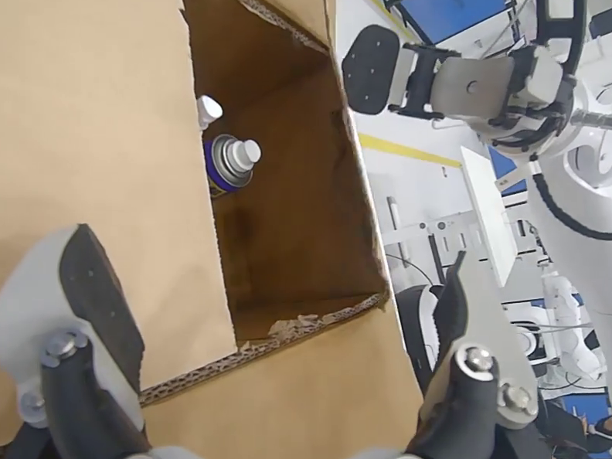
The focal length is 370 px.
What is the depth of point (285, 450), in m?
0.174
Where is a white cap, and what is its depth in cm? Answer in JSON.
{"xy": [209, 110], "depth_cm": 20.3}
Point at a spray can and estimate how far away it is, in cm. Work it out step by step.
Pixel: (230, 159)
Opposite edges: (231, 135), (236, 190)
Size in pixels = sqrt((236 - 231)**2 + (190 - 135)**2) = 55 px
Real size ~ 4.3 cm
Depth = focal length * real size / size in pixels = 370 * 4.3 / 55 = 28.9 cm
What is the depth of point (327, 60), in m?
0.343
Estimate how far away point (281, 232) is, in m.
0.395
